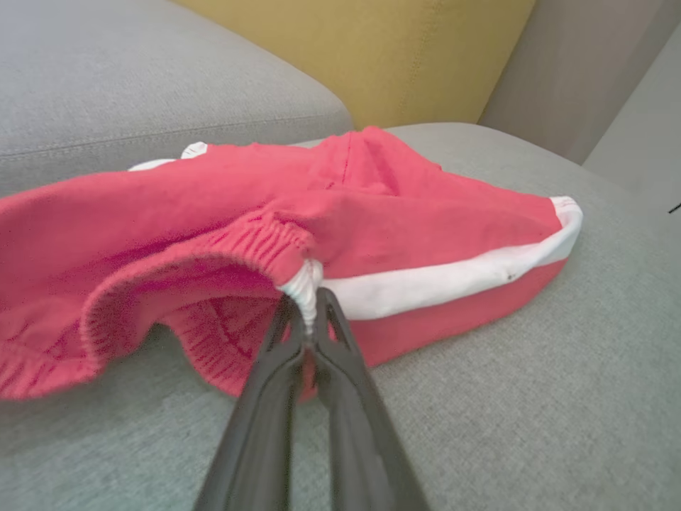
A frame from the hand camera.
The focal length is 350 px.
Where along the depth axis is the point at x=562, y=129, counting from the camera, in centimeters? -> 70.8 centimeters.
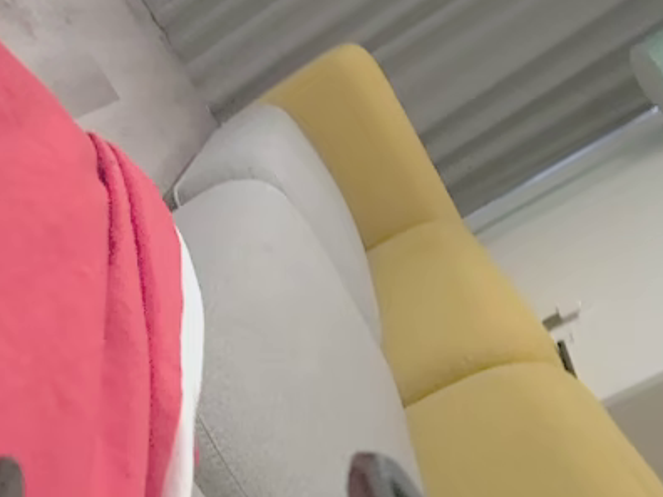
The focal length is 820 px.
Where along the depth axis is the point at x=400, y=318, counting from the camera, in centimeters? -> 211.2 centimeters.
